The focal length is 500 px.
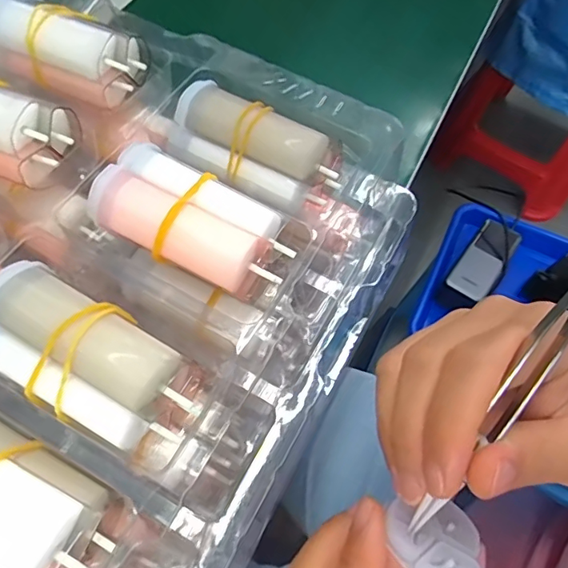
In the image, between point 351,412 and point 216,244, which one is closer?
point 216,244

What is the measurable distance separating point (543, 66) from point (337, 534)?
115.6cm

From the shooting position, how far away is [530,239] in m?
0.695

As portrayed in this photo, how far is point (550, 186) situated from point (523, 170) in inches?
3.55

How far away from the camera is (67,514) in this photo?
0.436 feet

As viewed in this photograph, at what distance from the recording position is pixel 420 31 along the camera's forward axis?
699mm

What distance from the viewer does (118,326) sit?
15.2cm

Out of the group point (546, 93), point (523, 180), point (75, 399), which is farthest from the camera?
point (523, 180)

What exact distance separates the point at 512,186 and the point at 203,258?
1.274 meters

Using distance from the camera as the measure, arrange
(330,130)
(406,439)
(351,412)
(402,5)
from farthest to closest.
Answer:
1. (402,5)
2. (351,412)
3. (330,130)
4. (406,439)

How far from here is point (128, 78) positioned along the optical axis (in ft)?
0.748

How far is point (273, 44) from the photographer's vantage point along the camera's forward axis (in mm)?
899

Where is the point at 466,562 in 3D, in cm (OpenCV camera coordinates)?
(6.1, 9.3, 16.9)

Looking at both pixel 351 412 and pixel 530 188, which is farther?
pixel 530 188

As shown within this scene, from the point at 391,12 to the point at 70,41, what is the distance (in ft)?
1.969

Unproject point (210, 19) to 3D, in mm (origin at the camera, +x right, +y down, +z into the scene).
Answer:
(-133, -480, 914)

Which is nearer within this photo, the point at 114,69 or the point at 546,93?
the point at 114,69

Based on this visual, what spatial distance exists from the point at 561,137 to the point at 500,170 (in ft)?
1.123

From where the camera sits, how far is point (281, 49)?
2.957 ft

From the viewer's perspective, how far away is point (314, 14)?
0.781m

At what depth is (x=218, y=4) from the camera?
87.1cm

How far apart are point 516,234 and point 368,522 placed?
592mm

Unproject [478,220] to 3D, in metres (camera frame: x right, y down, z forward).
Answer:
(0.275, -0.090, 0.713)
